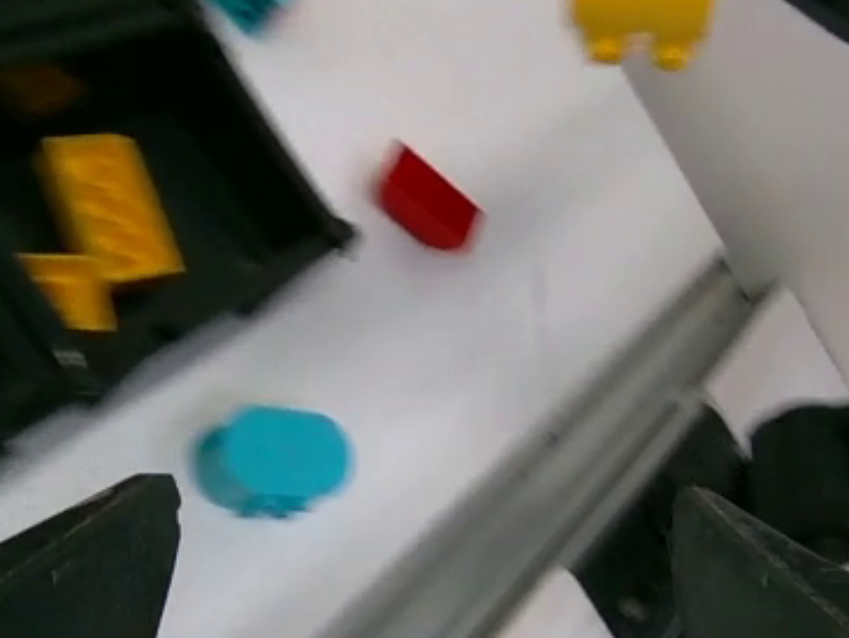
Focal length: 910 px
Which horizontal direction in the camera image points from the red lego @ (427, 198) toward the cyan round lego @ (270, 460): right or left?
left

Which way, left or right, would the red lego @ (427, 198) travel in the picture if someone kicked it straight at the cyan round lego @ (270, 460)?
left

